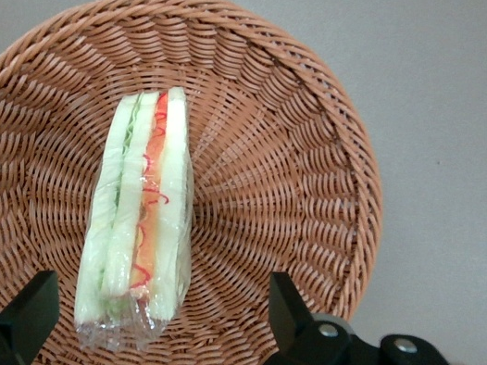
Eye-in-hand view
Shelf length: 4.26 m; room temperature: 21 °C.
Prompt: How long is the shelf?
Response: 4.26 m

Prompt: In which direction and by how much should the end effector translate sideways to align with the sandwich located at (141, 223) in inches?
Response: Left by 0.6 inches.

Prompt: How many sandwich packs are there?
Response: There is one sandwich pack.

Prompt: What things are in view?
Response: A wrapped sandwich, a wicker basket and black gripper fingers.

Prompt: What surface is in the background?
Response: It is a plain, smooth grey surface.

